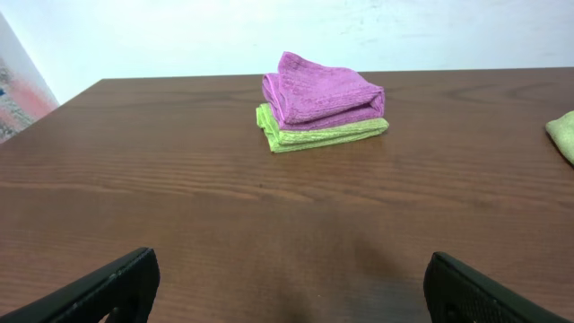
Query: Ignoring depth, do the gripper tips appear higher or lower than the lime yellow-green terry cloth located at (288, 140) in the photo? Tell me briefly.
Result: In the photo, the gripper tips appear lower than the lime yellow-green terry cloth located at (288, 140).
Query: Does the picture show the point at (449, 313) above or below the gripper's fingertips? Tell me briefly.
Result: The point at (449, 313) appears below the gripper's fingertips in the picture.
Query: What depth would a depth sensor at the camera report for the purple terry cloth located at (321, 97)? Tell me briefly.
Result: Roughly 369 millimetres from the viewpoint.
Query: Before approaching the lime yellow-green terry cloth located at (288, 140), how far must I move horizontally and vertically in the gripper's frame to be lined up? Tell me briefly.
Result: Shift 1 millimetre to the left and 66 millimetres down.
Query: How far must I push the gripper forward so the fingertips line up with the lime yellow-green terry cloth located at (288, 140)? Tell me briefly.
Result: Approx. 274 millimetres.
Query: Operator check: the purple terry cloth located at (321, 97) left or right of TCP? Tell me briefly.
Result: Pretty sure it's right.
